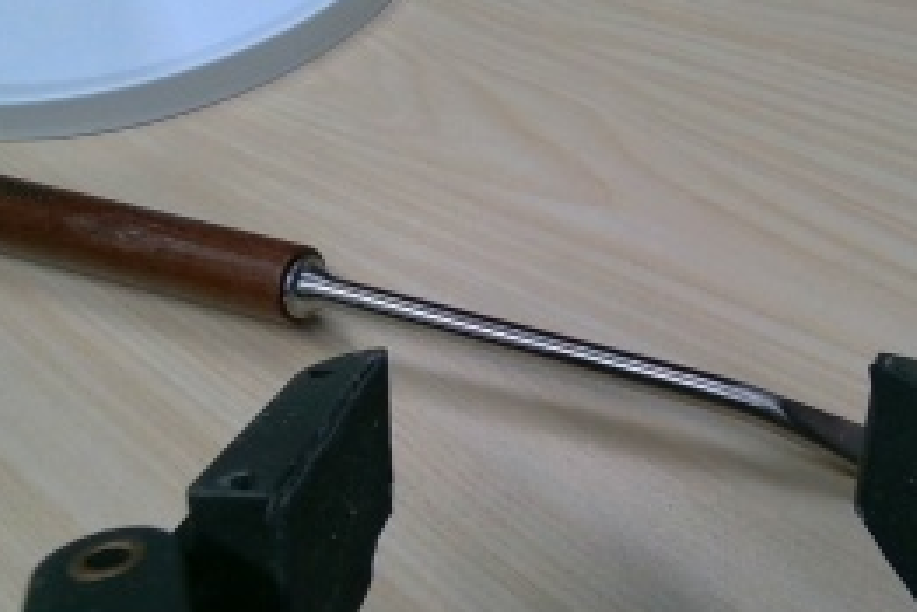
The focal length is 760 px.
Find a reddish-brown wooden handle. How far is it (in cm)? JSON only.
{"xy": [215, 264], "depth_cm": 16.2}
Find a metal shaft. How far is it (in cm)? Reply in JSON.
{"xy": [313, 285], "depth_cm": 16.3}
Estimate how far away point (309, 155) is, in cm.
20.7
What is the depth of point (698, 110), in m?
0.21
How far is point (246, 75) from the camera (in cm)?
22.4
